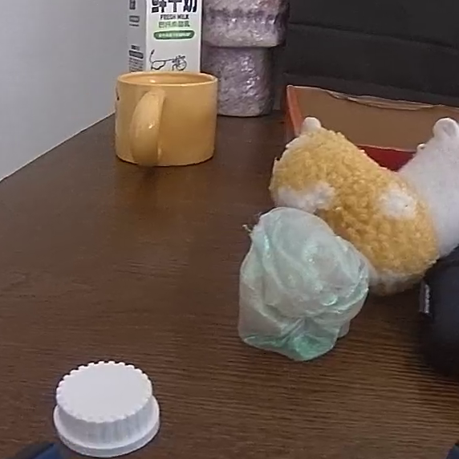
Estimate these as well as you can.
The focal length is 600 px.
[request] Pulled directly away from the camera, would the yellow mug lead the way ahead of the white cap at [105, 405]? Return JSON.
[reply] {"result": "yes"}
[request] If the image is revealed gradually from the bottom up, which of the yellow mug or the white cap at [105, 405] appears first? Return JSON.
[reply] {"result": "the white cap"}
